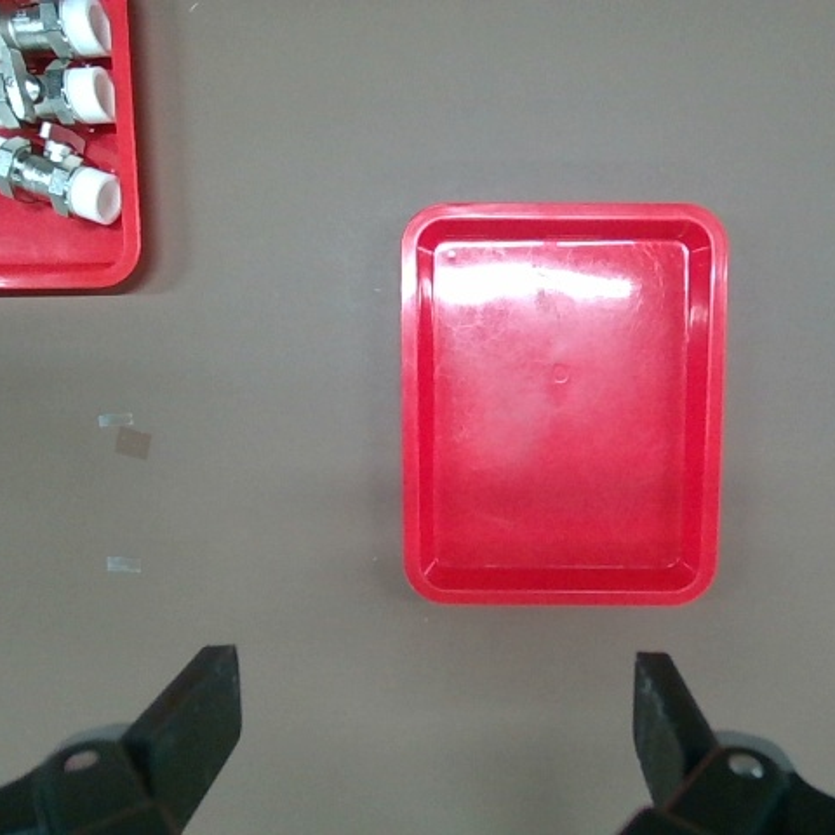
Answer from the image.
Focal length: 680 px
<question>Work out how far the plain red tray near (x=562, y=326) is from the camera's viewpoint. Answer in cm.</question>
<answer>57.4</answer>
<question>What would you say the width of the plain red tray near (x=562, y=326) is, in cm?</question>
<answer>25.9</answer>
